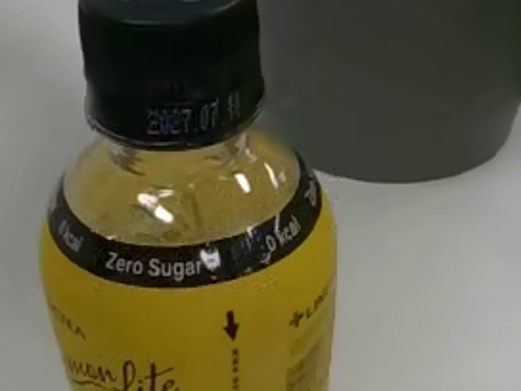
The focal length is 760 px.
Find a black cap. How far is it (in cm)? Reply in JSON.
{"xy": [156, 52], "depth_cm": 11.7}
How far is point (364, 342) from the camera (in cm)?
33.3
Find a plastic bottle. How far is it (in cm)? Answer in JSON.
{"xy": [190, 288], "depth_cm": 13.2}
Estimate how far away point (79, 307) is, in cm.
14.1
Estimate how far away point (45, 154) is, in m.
0.466
